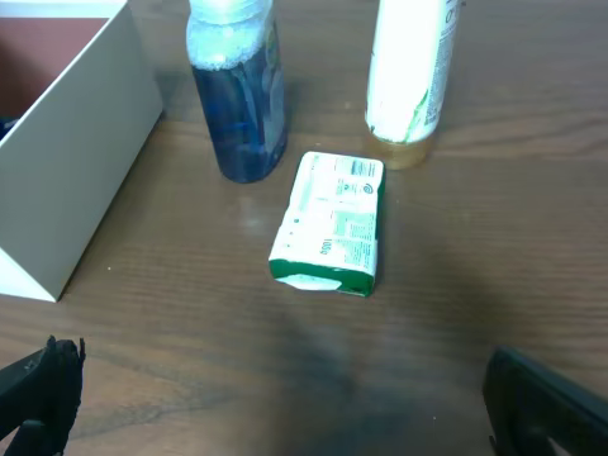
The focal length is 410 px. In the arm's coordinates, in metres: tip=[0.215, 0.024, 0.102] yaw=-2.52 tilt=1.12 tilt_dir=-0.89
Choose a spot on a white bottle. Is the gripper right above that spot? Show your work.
White bottle: at (414, 38)
Where the gripper would land: below the picture
Error right in the picture ~ 0.068 m
Error up in the picture ~ 0.184 m
Picture right, in the arm's axes = (cos(yaw), sin(yaw)) = (cos(-2.52), sin(-2.52)) = (-0.813, -0.582)
Picture up, in the arm's axes = (-sin(yaw), cos(yaw)) = (0.582, -0.813)
Move = error right * picture right + error up * picture up = 0.068 * (-0.813, -0.582) + 0.184 * (0.582, -0.813) = (0.052, -0.189) m
New position = tip + move = (0.215, 0.024) + (0.052, -0.189) = (0.267, -0.165) m
Distance to move = sqrt(0.052**2 + (-0.189)**2) = 0.196 m
Lined up (within 0.02 m)? 0.196 >= 0.02, so no
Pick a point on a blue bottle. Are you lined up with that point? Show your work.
Blue bottle: at (234, 56)
Where the gripper would land: below the picture
Error right in the picture ~ -0.028 m
Error up in the picture ~ 0.177 m
Picture right, in the arm's axes = (cos(yaw), sin(yaw)) = (cos(-2.52), sin(-2.52)) = (-0.813, -0.582)
Picture up, in the arm's axes = (-sin(yaw), cos(yaw)) = (0.582, -0.813)
Move = error right * picture right + error up * picture up = -0.028 * (-0.813, -0.582) + 0.177 * (0.582, -0.813) = (0.126, -0.128) m
New position = tip + move = (0.215, 0.024) + (0.126, -0.128) = (0.341, -0.104) m
Distance to move = sqrt(0.126**2 + (-0.128)**2) = 0.180 m
Lined up (within 0.02 m)? 0.180 >= 0.02, so no
